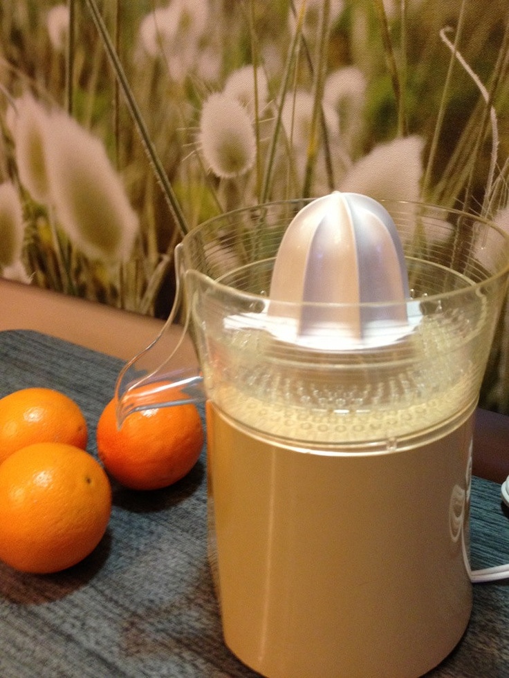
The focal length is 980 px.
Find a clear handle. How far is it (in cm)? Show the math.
Pixel: (160, 368)
Edge pixels: (119, 426), (180, 247)
Apparent size = √((180 − 119)² + (426 − 247)²) = 189 px
True size ≈ 10.6 cm
Depth = focal length × true size ÷ apparent size = 980 × 10.6 ÷ 189 = 55.0 cm
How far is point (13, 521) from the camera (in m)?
0.559
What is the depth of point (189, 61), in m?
0.676
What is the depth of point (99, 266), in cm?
80.5
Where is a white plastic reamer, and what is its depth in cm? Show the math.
Pixel: (340, 277)
Edge pixels: (335, 349), (347, 193)
Apparent size = √((347 − 335)² + (349 − 193)²) = 156 px
True size ≈ 8.2 cm
Depth = focal length × true size ÷ apparent size = 980 × 8.2 ÷ 156 = 51.5 cm
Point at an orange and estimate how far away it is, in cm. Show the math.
Pixel: (149, 444)
Edge pixels: (98, 451), (202, 437)
Apparent size = √((202 − 98)² + (451 − 437)²) = 105 px
True size ≈ 6.7 cm
Depth = focal length × true size ÷ apparent size = 980 × 6.7 ÷ 105 = 62.5 cm
